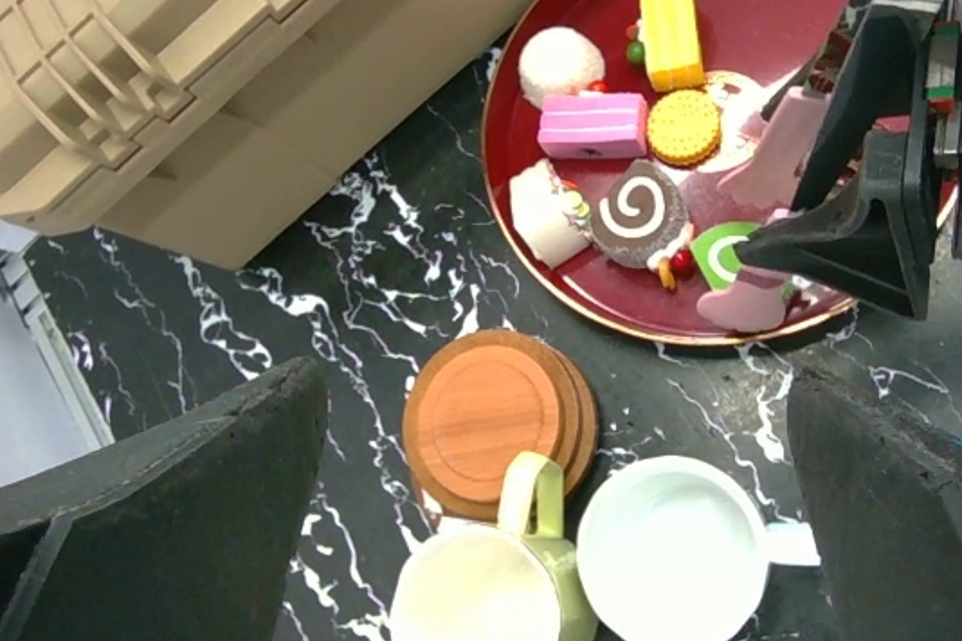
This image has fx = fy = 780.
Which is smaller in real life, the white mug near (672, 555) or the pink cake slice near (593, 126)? the pink cake slice
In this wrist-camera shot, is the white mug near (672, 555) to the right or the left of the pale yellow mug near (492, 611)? right
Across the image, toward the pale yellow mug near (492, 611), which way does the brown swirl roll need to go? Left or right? left
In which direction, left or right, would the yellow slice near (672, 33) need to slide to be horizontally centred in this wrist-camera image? left
